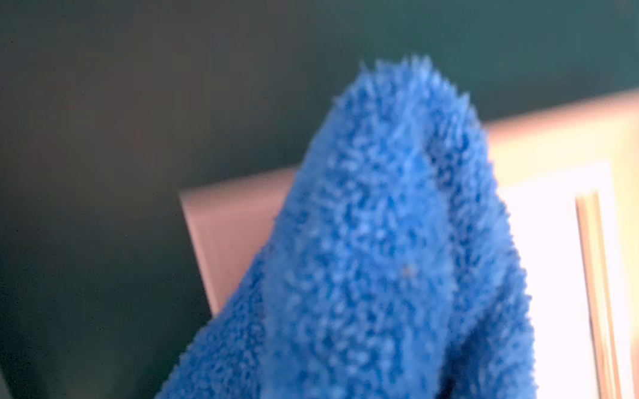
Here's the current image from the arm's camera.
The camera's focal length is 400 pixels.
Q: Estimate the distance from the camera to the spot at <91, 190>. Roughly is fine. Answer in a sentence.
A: Its depth is about 11 cm.
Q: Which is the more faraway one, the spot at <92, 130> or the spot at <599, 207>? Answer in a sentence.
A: The spot at <599, 207> is further away.
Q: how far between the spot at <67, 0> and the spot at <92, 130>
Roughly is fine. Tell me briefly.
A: About 3 cm apart.
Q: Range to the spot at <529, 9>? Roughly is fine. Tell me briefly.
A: 12 cm, roughly.
